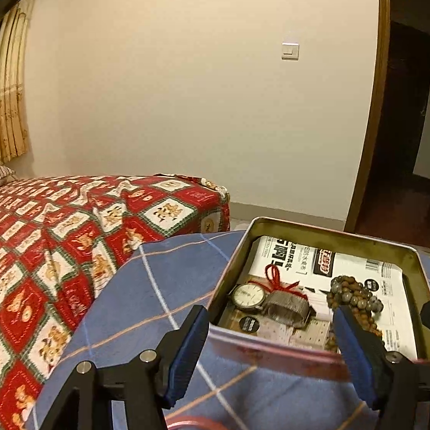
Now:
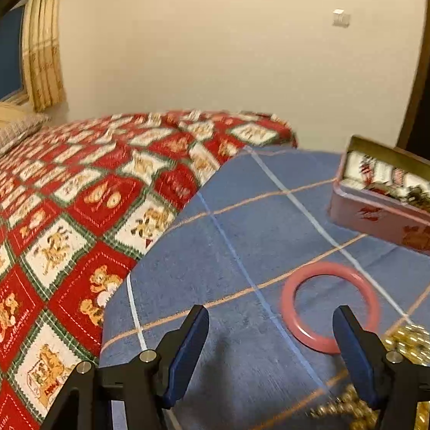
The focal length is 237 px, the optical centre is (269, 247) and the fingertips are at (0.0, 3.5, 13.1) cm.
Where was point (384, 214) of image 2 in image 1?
[266, 354]
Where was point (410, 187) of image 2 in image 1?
[335, 279]
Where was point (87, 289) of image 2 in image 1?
[15, 404]
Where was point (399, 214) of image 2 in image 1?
[285, 354]
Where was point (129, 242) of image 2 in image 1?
[38, 364]
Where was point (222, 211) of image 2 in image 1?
[99, 345]
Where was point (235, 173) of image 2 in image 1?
[122, 288]
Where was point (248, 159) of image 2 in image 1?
[139, 265]
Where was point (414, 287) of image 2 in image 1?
out of view
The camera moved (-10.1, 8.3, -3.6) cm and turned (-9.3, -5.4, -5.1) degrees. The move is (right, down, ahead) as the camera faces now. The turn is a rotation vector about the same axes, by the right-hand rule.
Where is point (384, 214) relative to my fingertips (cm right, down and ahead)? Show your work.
Match in image 1: (266, 354)
Lens distortion: too large to triangulate
Estimated depth ≈ 20.8 cm
Right of the camera ≈ 11.0 cm
Down from the camera ≈ -3.2 cm
Offset = (right, down, depth) − fingertips = (11.0, -3.2, 20.8) − (0.0, 3.5, 13.1) = (11.0, -6.7, 7.7) cm
Between the fingers? no
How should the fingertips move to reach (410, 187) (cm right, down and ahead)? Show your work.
Match in image 1: (335, 279)
Lens distortion: too large to triangulate
Estimated depth ≈ 27.4 cm
Right of the camera ≈ 19.3 cm
Down from the camera ≈ -8.2 cm
Offset = (right, down, depth) − fingertips = (19.3, -8.2, 27.4) − (0.0, 3.5, 13.1) = (19.3, -11.7, 14.3) cm
Between the fingers? no
